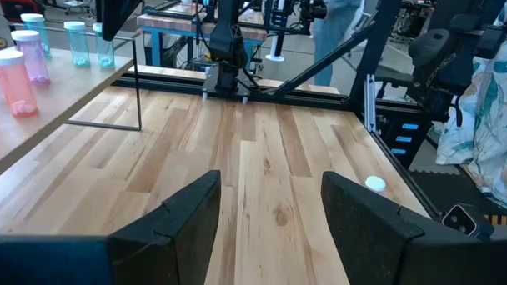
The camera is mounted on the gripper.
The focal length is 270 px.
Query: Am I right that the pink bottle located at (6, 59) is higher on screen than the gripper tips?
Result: Yes
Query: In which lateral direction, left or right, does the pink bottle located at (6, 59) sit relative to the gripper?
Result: Left
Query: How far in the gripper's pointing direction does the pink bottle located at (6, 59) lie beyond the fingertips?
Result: Around 0.166 meters
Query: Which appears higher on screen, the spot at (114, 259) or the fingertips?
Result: The fingertips
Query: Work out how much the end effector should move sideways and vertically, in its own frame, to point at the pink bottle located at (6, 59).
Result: 0.244 meters left; 0.038 meters up
